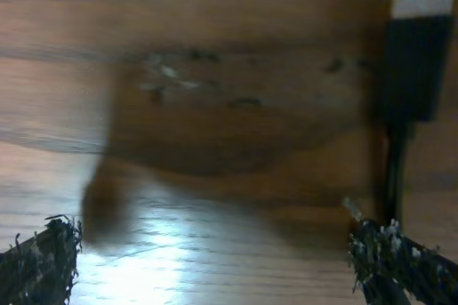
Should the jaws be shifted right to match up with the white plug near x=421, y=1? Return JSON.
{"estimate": true}
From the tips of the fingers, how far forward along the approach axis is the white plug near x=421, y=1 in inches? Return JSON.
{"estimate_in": 0.9}
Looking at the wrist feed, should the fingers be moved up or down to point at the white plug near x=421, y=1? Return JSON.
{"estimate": "up"}
